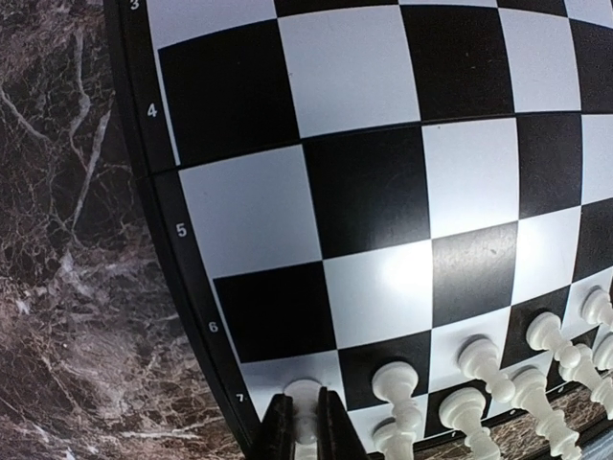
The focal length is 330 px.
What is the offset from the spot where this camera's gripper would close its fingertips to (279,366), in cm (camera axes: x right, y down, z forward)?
(-0.9, -1.0, 0.9)

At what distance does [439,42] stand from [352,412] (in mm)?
124

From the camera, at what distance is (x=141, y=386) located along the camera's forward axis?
12.5 cm

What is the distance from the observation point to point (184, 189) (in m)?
0.083

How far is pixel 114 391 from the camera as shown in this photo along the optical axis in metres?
0.126

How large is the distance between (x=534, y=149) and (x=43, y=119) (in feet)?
0.539

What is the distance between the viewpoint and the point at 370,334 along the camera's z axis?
0.321ft

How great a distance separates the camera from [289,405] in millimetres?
85

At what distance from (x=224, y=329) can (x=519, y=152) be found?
0.104 metres

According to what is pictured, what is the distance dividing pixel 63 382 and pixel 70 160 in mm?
114

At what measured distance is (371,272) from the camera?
0.091 metres

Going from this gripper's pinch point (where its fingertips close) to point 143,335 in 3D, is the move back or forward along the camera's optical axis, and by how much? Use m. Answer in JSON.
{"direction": "forward", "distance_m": 0.023}

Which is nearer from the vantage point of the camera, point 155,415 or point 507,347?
point 507,347

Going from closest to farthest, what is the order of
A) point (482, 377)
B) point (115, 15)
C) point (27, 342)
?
point (115, 15), point (482, 377), point (27, 342)

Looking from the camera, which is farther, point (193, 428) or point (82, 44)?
point (193, 428)

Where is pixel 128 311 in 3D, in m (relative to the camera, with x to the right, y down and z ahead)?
(-0.065, 0.031, 0.112)

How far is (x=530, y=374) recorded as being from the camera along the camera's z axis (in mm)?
105

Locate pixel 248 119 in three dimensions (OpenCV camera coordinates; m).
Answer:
(-0.012, -0.028, 0.077)

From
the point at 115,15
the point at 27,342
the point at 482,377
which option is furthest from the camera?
the point at 27,342

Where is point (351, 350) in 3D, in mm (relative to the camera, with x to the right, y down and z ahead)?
(17, 38, 99)

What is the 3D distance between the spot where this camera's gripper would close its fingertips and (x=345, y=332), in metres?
0.026

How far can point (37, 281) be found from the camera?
10.8cm

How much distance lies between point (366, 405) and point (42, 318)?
0.143m

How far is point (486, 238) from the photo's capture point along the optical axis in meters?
0.089

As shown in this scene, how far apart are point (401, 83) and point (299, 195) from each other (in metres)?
0.039

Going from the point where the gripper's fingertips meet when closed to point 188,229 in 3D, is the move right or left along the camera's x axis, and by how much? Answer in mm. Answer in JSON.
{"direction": "left", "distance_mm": 32}

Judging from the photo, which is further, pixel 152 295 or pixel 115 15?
pixel 152 295
